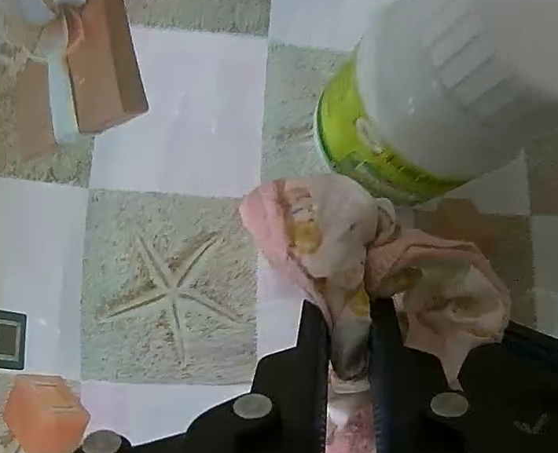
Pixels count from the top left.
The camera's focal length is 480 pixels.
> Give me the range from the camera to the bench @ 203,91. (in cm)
17.6 centimetres.
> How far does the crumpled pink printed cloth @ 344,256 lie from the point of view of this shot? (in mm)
114 millimetres.
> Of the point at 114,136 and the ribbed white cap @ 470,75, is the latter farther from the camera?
Nope.
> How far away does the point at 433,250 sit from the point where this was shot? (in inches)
4.6 inches.
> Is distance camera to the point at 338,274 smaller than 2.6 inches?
Nope.
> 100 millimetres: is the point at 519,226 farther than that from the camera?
Yep.
